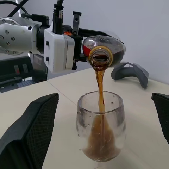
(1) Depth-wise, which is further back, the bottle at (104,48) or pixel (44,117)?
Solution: The bottle at (104,48).
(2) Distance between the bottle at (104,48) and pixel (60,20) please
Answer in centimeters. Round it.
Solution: 7 centimeters.
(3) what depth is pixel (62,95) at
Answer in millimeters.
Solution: 554 millimeters.
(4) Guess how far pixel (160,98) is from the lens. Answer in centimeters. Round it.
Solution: 9 centimeters.
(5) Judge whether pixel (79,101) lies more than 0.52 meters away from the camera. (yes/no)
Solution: No.
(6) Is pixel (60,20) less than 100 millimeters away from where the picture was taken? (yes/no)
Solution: No.
